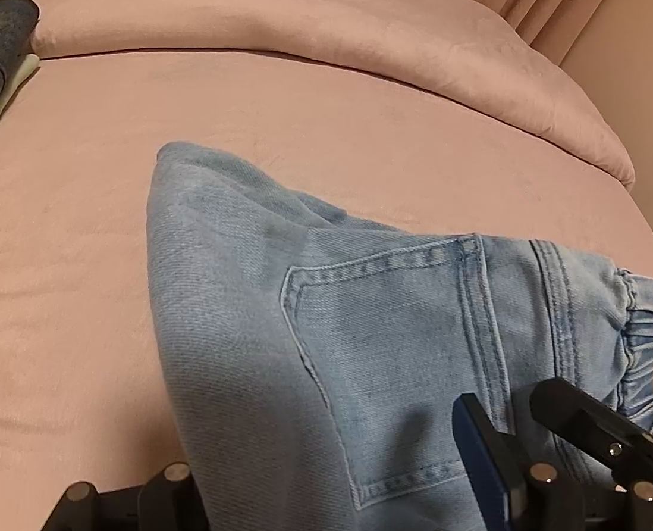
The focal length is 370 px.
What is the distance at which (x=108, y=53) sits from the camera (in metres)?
0.293

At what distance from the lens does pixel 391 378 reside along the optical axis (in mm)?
142

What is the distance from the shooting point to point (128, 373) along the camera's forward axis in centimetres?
14.8

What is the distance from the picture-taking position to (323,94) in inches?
13.49

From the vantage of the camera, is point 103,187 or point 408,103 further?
point 408,103

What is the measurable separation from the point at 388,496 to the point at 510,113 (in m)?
0.500

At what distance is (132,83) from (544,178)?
1.619 ft

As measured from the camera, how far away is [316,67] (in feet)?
1.209

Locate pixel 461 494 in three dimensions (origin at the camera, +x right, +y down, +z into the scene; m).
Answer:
(0.054, 0.092, 0.121)

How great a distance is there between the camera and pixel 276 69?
0.344 metres

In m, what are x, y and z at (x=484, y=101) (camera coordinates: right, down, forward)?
(0.202, -0.226, 0.423)

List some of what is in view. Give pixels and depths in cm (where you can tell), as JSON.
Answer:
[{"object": "pink duvet", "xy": [307, 14], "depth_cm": 32.3}, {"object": "gathered elastic waistband", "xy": [640, 335]}, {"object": "back pocket", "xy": [384, 365], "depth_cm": 14.4}, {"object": "pink bed", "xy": [40, 306]}]

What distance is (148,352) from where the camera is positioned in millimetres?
157

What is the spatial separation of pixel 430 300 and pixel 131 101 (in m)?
0.288

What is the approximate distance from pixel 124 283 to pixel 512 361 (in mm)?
194

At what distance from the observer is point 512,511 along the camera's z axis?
5.8cm

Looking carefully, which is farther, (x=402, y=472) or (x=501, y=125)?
(x=501, y=125)

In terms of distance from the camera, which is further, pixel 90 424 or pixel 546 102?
pixel 546 102
